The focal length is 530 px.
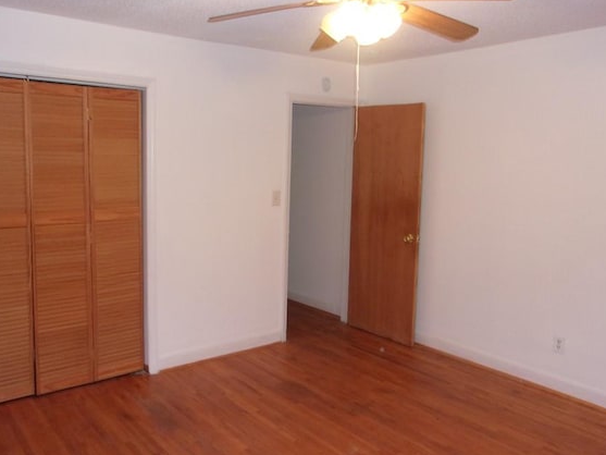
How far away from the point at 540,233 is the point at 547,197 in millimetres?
239

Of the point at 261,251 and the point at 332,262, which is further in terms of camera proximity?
the point at 332,262

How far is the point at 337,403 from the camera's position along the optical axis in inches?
130

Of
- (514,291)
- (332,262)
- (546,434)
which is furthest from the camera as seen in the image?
(332,262)

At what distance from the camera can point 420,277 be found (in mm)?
4303

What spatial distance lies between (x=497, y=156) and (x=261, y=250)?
185cm

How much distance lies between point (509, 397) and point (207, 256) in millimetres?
2210

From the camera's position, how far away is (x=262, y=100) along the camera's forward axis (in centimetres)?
394

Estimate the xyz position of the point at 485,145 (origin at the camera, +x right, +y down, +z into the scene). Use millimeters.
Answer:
(1287, -580, 3769)

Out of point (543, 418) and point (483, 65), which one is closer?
point (543, 418)

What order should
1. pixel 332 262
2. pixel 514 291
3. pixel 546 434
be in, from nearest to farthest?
pixel 546 434
pixel 514 291
pixel 332 262

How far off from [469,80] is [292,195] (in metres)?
2.23

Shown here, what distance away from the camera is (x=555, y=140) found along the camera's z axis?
11.1ft

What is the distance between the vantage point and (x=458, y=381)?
12.0 feet

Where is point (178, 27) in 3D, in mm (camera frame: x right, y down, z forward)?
(-756, -1217, 3198)

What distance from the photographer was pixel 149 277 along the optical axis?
3546 mm

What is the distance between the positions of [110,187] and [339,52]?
6.39 ft

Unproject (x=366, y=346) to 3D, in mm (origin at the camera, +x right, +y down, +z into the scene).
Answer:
(501, 947, 4270)

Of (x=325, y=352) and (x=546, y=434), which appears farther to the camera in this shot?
(x=325, y=352)

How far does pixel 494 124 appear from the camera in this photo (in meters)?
3.70

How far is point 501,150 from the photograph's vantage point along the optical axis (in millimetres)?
3680

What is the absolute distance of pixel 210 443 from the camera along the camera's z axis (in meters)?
2.80

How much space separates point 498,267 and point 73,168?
288 centimetres
